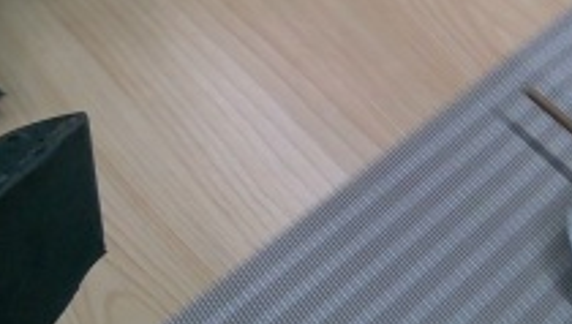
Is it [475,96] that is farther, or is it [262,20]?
[262,20]

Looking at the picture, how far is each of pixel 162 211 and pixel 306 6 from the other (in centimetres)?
13.5

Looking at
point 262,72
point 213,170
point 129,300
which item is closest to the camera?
point 129,300

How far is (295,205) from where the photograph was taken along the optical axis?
0.269 metres

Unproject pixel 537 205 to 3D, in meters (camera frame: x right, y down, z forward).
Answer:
(0.114, 0.020, 0.263)

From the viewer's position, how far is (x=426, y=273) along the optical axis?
0.827 ft

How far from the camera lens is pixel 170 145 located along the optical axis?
0.286 meters

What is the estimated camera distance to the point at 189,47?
1.019 ft

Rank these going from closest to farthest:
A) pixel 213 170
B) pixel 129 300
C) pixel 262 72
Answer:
1. pixel 129 300
2. pixel 213 170
3. pixel 262 72

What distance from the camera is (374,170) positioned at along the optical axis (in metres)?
0.275

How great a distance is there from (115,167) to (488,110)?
18.1cm

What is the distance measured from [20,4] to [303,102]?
171 mm

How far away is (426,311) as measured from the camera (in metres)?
0.245

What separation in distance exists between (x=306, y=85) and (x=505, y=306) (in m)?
0.137

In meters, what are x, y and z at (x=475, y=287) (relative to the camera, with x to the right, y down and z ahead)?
(0.080, 0.052, 0.249)

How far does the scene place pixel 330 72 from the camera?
30.0cm

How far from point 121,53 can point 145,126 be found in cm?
4.9

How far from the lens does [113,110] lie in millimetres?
296

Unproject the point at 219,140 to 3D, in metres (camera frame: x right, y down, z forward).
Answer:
(-0.031, -0.011, 0.286)

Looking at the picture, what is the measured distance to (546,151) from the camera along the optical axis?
27.5 cm

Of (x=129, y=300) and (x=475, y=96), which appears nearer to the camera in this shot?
(x=129, y=300)

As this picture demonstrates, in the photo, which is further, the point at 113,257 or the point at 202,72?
the point at 202,72

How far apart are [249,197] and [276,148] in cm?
2.7
